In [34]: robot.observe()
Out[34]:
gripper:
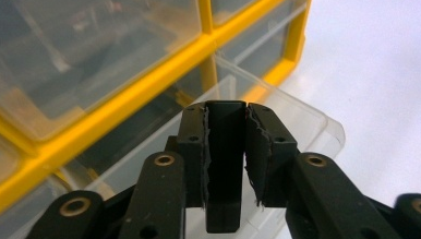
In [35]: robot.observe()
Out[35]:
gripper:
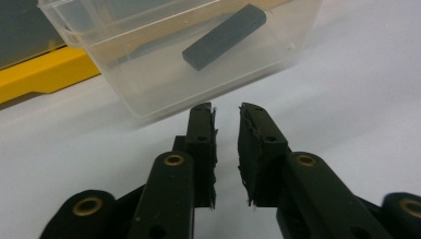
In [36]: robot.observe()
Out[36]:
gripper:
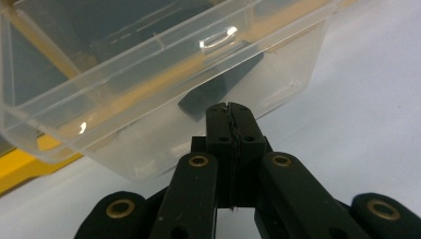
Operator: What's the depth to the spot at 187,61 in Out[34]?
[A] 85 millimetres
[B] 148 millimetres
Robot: B
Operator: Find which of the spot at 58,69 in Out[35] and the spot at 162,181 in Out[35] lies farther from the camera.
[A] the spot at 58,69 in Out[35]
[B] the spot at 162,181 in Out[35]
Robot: A
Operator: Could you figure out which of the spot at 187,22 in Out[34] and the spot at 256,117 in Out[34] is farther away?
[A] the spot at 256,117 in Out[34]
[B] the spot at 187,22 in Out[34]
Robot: B
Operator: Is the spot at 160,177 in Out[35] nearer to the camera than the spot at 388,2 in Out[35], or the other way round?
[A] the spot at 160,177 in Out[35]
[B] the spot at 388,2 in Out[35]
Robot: A
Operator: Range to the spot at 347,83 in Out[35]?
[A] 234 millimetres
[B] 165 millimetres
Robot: B
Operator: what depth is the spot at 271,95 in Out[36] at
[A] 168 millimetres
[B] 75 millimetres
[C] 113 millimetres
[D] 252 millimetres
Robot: A
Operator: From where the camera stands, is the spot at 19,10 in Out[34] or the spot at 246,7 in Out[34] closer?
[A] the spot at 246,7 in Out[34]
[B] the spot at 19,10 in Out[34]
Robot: B
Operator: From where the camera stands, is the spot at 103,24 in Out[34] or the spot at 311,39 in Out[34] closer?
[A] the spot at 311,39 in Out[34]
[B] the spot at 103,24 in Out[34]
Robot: B
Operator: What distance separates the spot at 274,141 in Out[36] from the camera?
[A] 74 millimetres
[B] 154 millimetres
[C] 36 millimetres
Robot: B
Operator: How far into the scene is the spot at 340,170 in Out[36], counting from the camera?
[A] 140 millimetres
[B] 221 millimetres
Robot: A
